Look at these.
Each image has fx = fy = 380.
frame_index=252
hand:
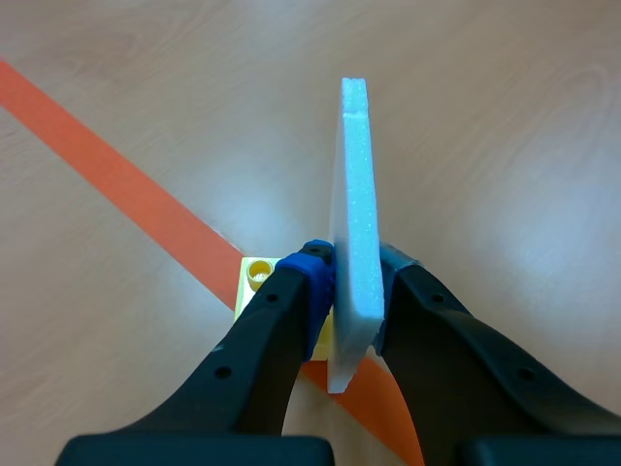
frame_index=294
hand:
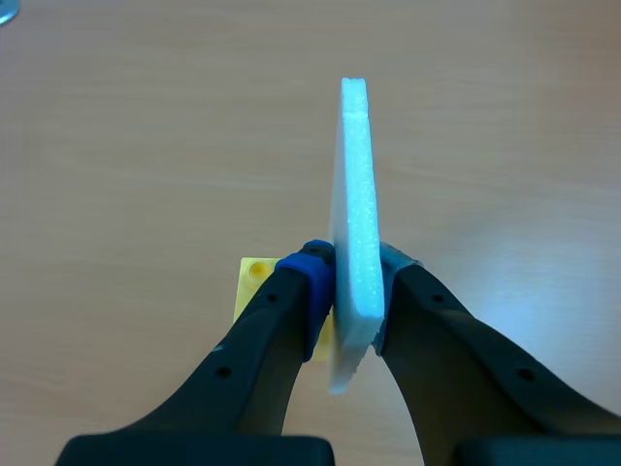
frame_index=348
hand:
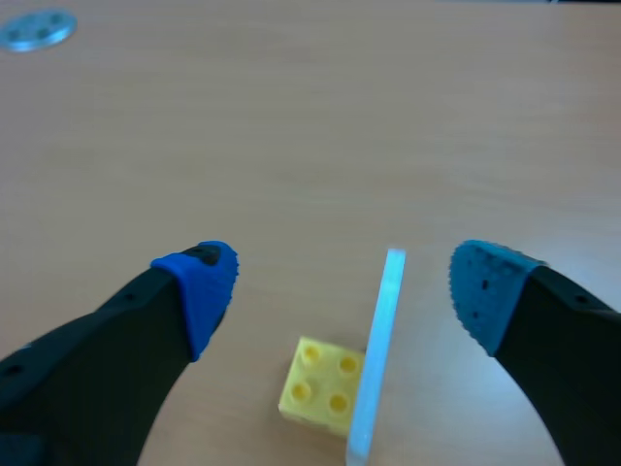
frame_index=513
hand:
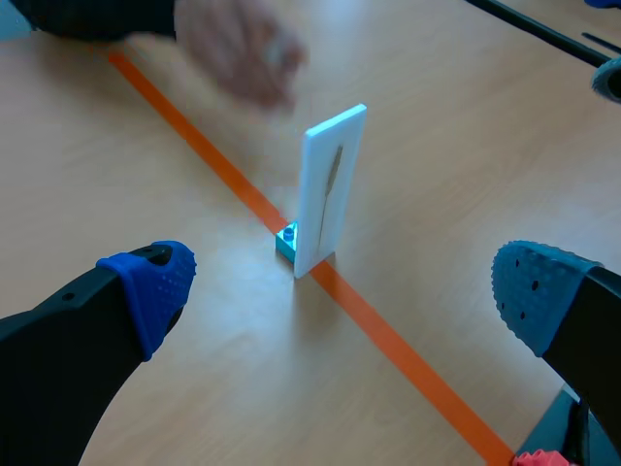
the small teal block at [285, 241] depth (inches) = 12
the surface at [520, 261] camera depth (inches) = 4
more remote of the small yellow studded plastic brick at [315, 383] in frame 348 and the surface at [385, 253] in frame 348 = surface at [385, 253] in frame 348
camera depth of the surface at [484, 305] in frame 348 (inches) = 4
